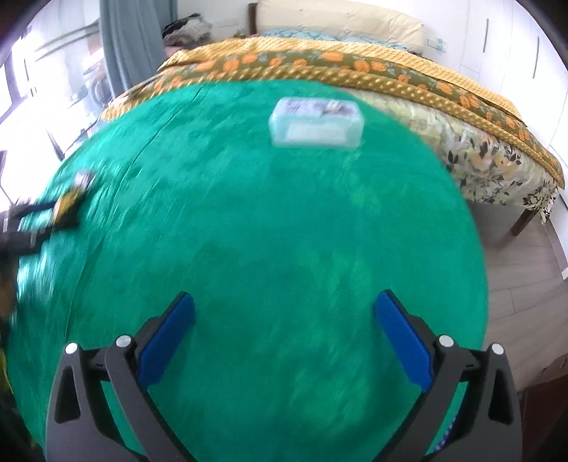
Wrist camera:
Q: Tell me which of the spot at <180, 262> and the spot at <419, 346> sits nearer to the lens.
A: It looks like the spot at <419, 346> is nearer.
Q: Figure out whether the spot at <168, 339> or the spot at <357, 226> is nearer the camera.
A: The spot at <168, 339> is closest.
Q: How far into the scene is the spot at <346, 80>, counting from the camera? Round it.
A: Its depth is about 37 cm.
Q: hey which is further back, the spot at <116, 164> or the spot at <209, 199>
A: The spot at <116, 164> is more distant.
Q: distance the spot at <116, 164> and the spot at <419, 346>
Round it.
A: Straight line: 33 cm.
